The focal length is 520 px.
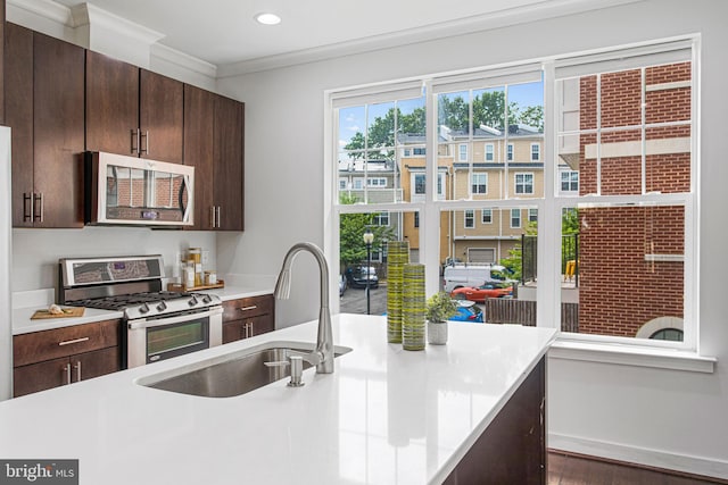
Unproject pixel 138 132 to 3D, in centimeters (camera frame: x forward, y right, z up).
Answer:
(338, -146, 71)

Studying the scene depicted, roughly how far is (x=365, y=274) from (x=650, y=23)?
2449mm

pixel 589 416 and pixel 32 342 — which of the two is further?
pixel 589 416

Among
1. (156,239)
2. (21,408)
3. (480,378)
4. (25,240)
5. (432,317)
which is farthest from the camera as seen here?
(156,239)

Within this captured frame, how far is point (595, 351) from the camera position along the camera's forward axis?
3098 millimetres

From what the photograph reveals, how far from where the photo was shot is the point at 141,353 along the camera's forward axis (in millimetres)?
2973

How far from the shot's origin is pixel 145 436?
3.52 feet

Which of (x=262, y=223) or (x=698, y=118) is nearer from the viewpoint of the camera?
(x=698, y=118)

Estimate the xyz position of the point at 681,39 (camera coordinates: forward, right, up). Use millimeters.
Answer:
(2947, 1791, 1147)

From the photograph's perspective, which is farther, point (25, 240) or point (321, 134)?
point (321, 134)

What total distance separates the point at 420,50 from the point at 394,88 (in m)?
0.33

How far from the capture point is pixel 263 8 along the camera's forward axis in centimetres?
324

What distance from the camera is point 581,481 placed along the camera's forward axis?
2803 millimetres

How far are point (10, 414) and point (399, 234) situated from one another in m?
2.93

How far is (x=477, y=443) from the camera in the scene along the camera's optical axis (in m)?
1.42

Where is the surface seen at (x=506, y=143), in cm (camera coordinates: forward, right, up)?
(347, 95, 66)

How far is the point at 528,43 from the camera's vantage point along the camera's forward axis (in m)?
3.32

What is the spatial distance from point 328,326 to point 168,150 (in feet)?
8.33

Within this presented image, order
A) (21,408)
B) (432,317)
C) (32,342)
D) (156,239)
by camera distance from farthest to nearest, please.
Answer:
(156,239) > (32,342) > (432,317) > (21,408)

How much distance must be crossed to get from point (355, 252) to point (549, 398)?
1725mm

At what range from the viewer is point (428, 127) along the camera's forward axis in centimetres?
372

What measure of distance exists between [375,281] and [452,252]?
2.23ft

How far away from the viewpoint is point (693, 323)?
117 inches
